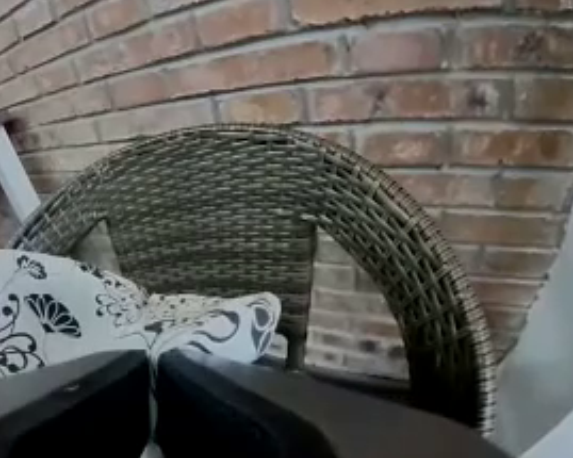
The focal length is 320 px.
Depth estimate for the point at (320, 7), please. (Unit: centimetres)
around 33.6 cm
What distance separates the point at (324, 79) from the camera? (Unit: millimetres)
around 389 mm
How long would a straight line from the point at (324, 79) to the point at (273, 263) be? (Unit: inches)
around 9.0 in
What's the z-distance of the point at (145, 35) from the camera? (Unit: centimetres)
around 37.9 cm
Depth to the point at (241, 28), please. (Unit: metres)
around 0.362 m
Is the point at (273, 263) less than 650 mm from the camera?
yes
